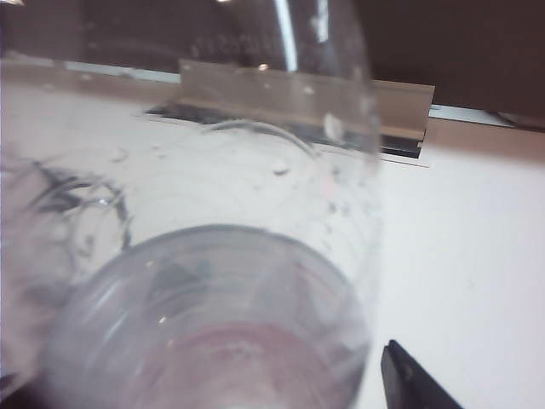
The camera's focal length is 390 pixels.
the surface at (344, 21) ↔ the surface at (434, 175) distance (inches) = 9
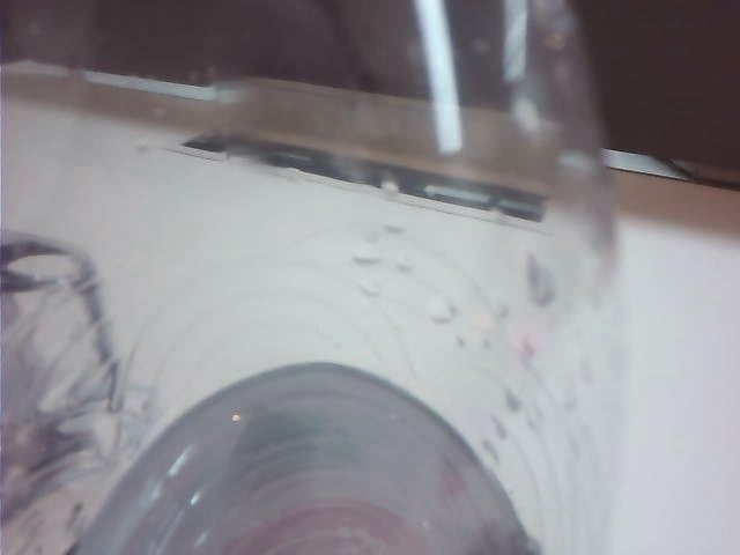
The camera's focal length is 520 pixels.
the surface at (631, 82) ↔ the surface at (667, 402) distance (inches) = 12
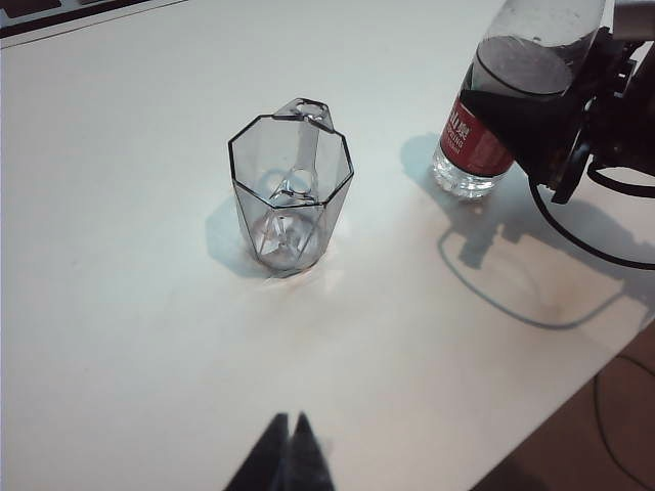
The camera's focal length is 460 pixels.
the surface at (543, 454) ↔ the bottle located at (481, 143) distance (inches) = 9
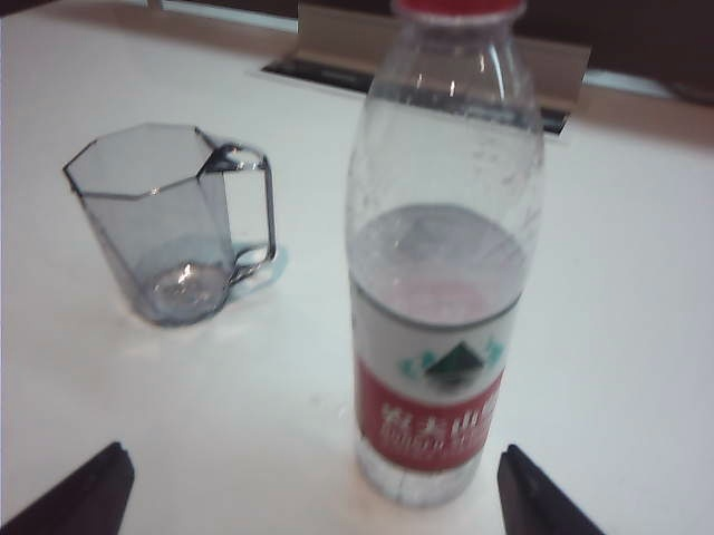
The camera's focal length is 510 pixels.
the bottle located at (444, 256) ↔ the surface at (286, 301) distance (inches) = 8
